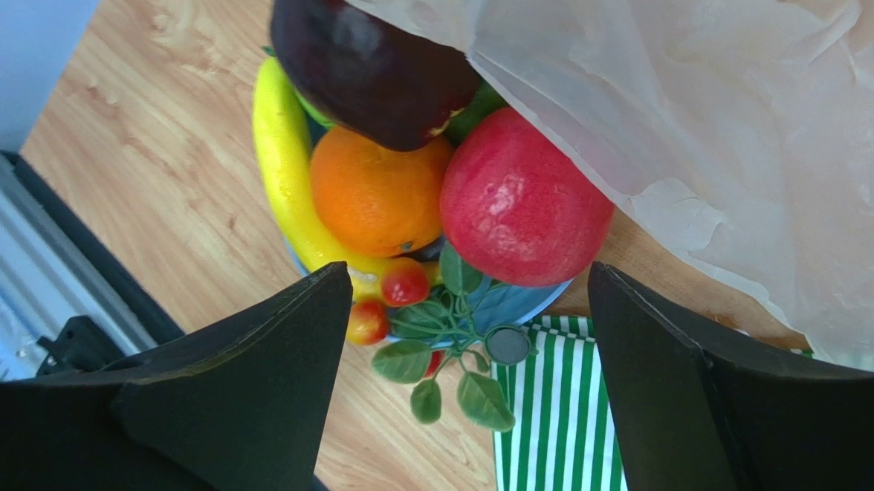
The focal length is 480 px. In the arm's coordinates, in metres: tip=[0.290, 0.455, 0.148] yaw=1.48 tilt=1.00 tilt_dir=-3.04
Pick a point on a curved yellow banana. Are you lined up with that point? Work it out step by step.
Curved yellow banana: at (279, 168)
Going straight down, the gripper lands at: (505, 274)
Gap right in the image ≈ -0.127 m
Gap up in the image ≈ 0.057 m
Image right, in the arm's axes = (cos(yaw), sin(yaw)) = (cos(1.48), sin(1.48)) = (0.091, 0.996)
Image up, in the arm's axes = (-sin(yaw), cos(yaw)) = (-0.996, 0.091)
Move = gap right * image right + gap up * image up = -0.127 * (0.091, 0.996) + 0.057 * (-0.996, 0.091) = (-0.068, -0.121) m
Target = tip + move = (0.290, 0.455) + (-0.068, -0.121) = (0.222, 0.334) m
Length of the move = sqrt((-0.068)^2 + (-0.121)^2) = 0.139 m
Lined up (within 0.02 m)? 0.139 >= 0.02, so no
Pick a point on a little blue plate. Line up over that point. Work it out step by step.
Little blue plate: at (508, 304)
Going straight down, the gripper lands at: (505, 274)
Gap right in the image ≈ -0.011 m
Gap up in the image ≈ -0.016 m
Image right, in the arm's axes = (cos(yaw), sin(yaw)) = (cos(1.48), sin(1.48)) = (0.091, 0.996)
Image up, in the arm's axes = (-sin(yaw), cos(yaw)) = (-0.996, 0.091)
Move = gap right * image right + gap up * image up = -0.011 * (0.091, 0.996) + (-0.016) * (-0.996, 0.091) = (0.015, -0.012) m
Target = tip + move = (0.290, 0.455) + (0.015, -0.012) = (0.305, 0.443) m
Length of the move = sqrt(0.015^2 + (-0.012)^2) = 0.019 m
Lined up before the move (within 0.02 m)? 0.019 < 0.02, so yes
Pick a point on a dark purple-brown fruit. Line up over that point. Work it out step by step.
Dark purple-brown fruit: at (368, 62)
Going straight down, the gripper lands at: (505, 274)
Gap right in the image ≈ -0.035 m
Gap up in the image ≈ 0.074 m
Image right, in the arm's axes = (cos(yaw), sin(yaw)) = (cos(1.48), sin(1.48)) = (0.091, 0.996)
Image up, in the arm's axes = (-sin(yaw), cos(yaw)) = (-0.996, 0.091)
Move = gap right * image right + gap up * image up = -0.035 * (0.091, 0.996) + 0.074 * (-0.996, 0.091) = (-0.077, -0.028) m
Target = tip + move = (0.290, 0.455) + (-0.077, -0.028) = (0.213, 0.427) m
Length of the move = sqrt((-0.077)^2 + (-0.028)^2) = 0.082 m
Lined up before the move (within 0.02 m)? 0.082 >= 0.02, so no
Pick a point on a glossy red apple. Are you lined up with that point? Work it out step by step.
Glossy red apple: at (519, 213)
Going straight down, the gripper lands at: (505, 274)
Gap right in the image ≈ 0.009 m
Gap up in the image ≈ 0.024 m
Image right, in the arm's axes = (cos(yaw), sin(yaw)) = (cos(1.48), sin(1.48)) = (0.091, 0.996)
Image up, in the arm's axes = (-sin(yaw), cos(yaw)) = (-0.996, 0.091)
Move = gap right * image right + gap up * image up = 0.009 * (0.091, 0.996) + 0.024 * (-0.996, 0.091) = (-0.023, 0.011) m
Target = tip + move = (0.290, 0.455) + (-0.023, 0.011) = (0.267, 0.466) m
Length of the move = sqrt((-0.023)^2 + 0.011^2) = 0.025 m
Lined up (within 0.02 m)? 0.025 >= 0.02, so no
